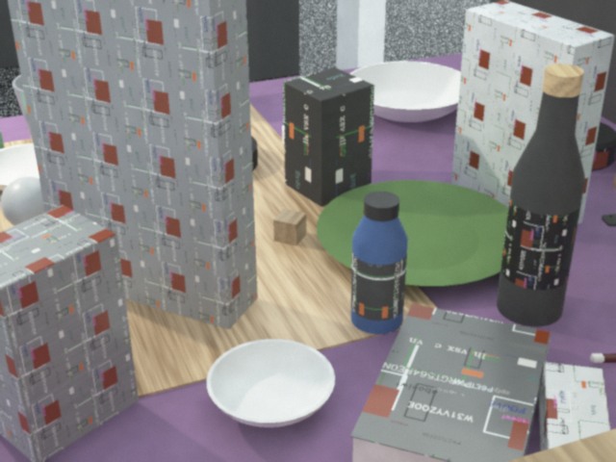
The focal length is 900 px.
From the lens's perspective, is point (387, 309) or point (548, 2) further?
point (548, 2)

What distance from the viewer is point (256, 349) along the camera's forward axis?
2.454ft

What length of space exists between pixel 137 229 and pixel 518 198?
1.085 feet

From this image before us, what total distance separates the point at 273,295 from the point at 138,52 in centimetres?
26.8

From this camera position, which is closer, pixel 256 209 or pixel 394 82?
pixel 256 209

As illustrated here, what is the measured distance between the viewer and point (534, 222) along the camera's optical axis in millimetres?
756

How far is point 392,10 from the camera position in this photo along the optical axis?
387.8cm

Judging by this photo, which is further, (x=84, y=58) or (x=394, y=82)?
(x=394, y=82)

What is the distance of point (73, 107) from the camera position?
0.756m

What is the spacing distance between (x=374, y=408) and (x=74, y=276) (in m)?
0.238

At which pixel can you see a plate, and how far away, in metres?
(433, 226), 0.948 metres

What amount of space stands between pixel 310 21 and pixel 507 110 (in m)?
2.922

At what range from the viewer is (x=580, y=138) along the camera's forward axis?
0.898m

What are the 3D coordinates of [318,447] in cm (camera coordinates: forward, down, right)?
(67.9, 16.3, 0.8)

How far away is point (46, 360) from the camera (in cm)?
63.1

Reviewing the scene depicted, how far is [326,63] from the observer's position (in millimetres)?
3319

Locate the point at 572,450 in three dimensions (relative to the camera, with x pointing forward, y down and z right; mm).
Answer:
(333, 81, 98)

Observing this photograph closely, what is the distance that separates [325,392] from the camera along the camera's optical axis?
0.704 m
